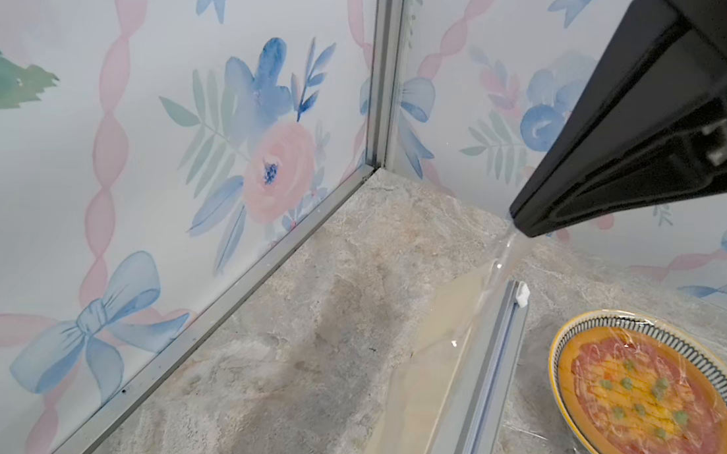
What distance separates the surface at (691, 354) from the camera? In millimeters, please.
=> 469mm.
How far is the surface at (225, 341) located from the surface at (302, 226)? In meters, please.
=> 0.201m.
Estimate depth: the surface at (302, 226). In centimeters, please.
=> 62.1cm.
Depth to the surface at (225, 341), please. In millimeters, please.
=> 470mm.
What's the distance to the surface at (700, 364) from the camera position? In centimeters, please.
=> 46.1cm.
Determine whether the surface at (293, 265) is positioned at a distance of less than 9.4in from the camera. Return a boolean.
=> False
